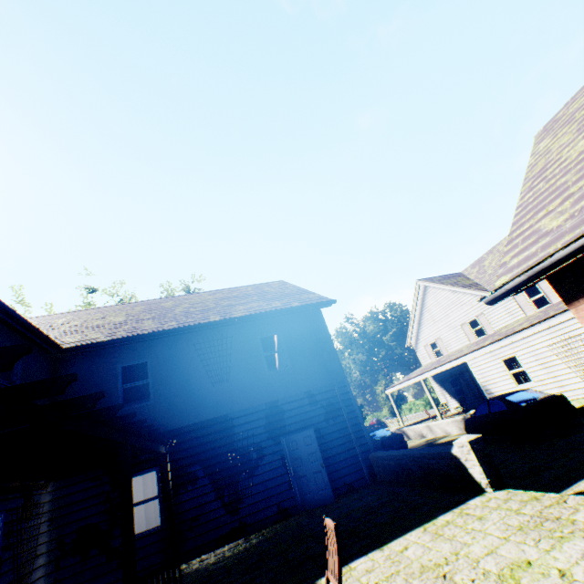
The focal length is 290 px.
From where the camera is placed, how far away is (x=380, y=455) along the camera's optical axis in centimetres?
973

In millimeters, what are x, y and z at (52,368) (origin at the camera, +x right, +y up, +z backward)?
(-7915, -2518, -9648)

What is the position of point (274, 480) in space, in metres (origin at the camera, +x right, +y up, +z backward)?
(-0.58, -6.16, -9.54)

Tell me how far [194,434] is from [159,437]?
262 cm

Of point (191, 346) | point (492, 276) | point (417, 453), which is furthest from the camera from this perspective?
point (492, 276)

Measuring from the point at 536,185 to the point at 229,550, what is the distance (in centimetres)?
1168

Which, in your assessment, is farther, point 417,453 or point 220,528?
point 220,528

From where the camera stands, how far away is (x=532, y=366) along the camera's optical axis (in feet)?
47.2

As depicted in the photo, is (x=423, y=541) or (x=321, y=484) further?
(x=321, y=484)

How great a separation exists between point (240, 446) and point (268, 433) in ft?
3.37

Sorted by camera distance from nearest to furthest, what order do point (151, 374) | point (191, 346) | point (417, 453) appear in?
point (417, 453), point (151, 374), point (191, 346)

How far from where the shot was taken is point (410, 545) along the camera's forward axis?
4.89 m

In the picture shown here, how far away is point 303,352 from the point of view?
471 inches

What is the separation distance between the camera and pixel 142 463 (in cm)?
902

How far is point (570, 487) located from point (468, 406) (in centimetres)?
2098

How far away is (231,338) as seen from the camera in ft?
37.9

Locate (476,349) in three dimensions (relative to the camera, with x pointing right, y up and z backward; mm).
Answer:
(10738, -3314, -16969)

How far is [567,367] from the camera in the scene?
13.0 m

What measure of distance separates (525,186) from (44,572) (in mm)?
15258

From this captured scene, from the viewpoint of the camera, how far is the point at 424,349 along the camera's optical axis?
91.9 feet

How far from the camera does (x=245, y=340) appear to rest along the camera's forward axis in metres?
11.7

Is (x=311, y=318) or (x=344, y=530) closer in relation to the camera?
(x=344, y=530)

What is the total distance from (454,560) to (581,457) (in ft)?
20.9
